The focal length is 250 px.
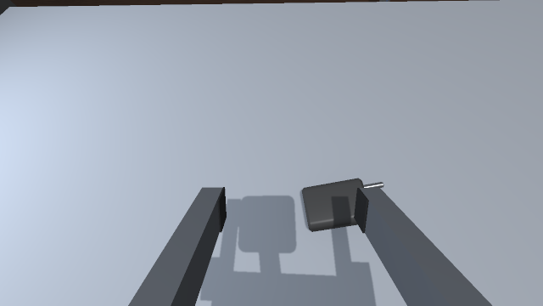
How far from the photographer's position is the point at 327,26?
304 millimetres

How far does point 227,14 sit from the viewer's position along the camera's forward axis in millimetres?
356

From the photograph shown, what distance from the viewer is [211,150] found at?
0.253m

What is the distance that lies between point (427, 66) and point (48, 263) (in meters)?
0.402

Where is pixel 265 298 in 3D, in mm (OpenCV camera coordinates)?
(-5, 105, 183)

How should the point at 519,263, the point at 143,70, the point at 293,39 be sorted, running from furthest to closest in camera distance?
the point at 143,70 > the point at 293,39 > the point at 519,263

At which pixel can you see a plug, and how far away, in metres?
[333,204], 0.188 metres

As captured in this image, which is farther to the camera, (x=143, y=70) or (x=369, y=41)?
(x=143, y=70)

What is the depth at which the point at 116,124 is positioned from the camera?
297 millimetres

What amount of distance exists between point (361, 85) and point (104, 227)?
0.928 ft

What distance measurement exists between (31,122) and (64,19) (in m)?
0.233

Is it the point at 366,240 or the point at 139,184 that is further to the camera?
the point at 139,184

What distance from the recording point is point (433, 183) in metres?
0.197

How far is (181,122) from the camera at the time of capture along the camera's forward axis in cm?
27.8

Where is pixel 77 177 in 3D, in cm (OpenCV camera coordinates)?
(-20.8, 2.6, 27.1)

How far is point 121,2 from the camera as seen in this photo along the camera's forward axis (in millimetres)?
2188

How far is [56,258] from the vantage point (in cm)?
23.0

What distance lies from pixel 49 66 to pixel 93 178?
9.79 inches
